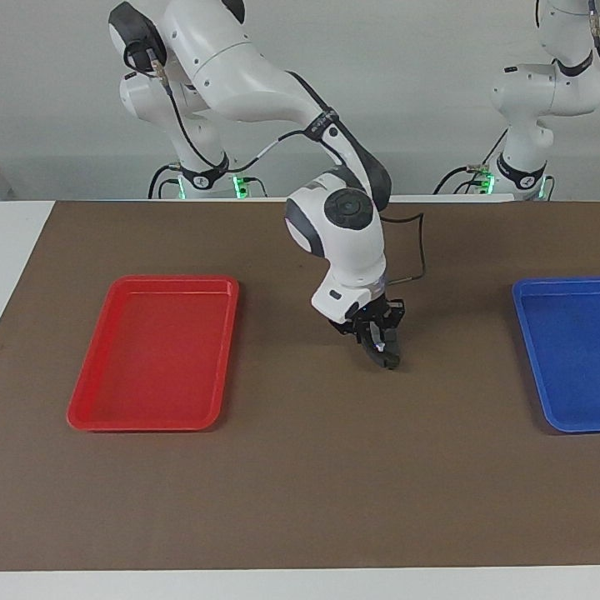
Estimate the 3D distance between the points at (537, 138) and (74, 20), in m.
1.343
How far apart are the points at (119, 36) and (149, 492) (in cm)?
71.8
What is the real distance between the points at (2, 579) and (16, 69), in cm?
149.2
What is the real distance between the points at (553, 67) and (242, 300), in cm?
83.9
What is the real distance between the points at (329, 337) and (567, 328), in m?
0.484
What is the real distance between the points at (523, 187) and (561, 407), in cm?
62.8
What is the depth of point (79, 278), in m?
1.090
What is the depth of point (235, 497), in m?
0.842
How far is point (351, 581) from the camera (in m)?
0.773
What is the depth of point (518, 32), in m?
1.552
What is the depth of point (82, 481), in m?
0.851
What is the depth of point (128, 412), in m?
0.919
